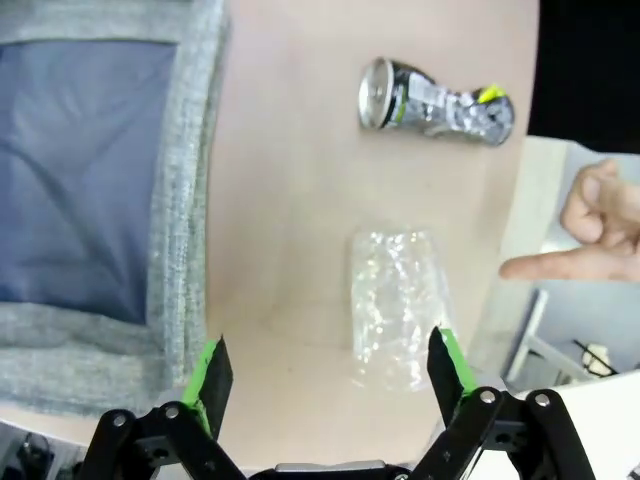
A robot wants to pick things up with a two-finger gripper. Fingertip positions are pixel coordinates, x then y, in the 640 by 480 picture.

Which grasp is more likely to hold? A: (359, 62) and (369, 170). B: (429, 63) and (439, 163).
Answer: B

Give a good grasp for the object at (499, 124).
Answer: [[431, 149], [437, 78]]

